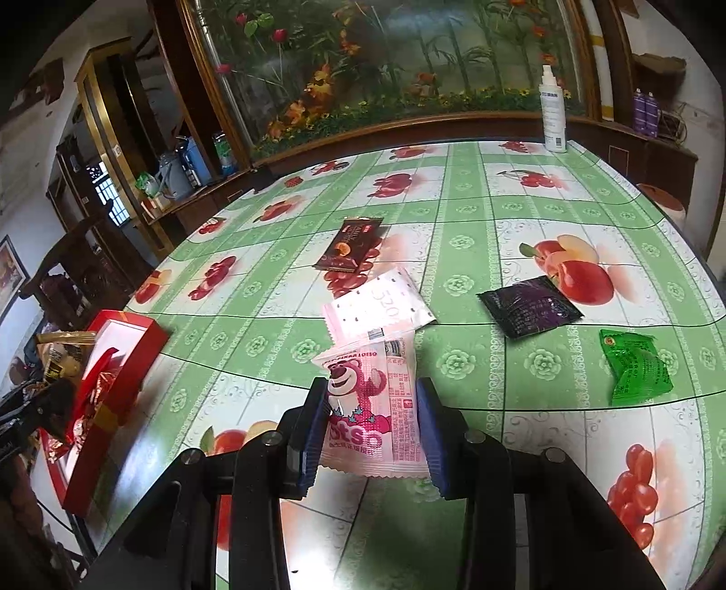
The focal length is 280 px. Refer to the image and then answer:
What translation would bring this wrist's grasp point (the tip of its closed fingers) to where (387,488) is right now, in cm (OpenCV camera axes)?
(0.7, 4.6, -1.7)

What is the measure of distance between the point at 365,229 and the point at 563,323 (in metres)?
0.19

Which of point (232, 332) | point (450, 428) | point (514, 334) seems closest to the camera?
point (450, 428)

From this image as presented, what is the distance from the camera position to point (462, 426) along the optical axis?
81mm

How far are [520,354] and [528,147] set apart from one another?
0.48 metres

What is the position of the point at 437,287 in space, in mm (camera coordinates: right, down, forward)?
(49, -17, 200)

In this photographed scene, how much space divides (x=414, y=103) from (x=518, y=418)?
4.450 ft

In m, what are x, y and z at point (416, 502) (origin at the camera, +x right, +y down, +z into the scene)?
(0.021, 0.086, 0.103)

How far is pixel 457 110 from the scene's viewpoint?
98.5cm

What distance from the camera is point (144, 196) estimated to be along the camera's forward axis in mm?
1509

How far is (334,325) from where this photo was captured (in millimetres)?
192

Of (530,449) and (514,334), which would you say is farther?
(514,334)

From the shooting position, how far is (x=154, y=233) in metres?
1.70

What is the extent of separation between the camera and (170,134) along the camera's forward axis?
1471mm

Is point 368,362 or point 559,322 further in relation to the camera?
point 559,322

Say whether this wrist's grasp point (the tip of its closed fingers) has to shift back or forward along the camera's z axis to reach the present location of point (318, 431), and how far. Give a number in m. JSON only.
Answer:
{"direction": "back", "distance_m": 0.041}

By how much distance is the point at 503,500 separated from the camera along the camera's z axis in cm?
4.9

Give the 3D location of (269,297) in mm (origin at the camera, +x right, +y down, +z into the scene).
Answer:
(-94, -13, 250)

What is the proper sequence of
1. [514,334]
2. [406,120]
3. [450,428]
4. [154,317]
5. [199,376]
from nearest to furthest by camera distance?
[450,428]
[514,334]
[199,376]
[154,317]
[406,120]

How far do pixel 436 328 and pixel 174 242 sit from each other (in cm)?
242.0

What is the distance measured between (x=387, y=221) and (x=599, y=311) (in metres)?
0.23

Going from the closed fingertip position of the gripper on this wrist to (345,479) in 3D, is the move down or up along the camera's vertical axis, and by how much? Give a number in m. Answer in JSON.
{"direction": "down", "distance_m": 0.046}

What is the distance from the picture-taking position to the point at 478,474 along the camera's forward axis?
0.06m

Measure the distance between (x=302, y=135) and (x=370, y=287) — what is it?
1367mm

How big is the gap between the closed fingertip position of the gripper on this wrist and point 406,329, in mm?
33

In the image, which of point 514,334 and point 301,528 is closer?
point 301,528

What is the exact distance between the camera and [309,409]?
9.2cm
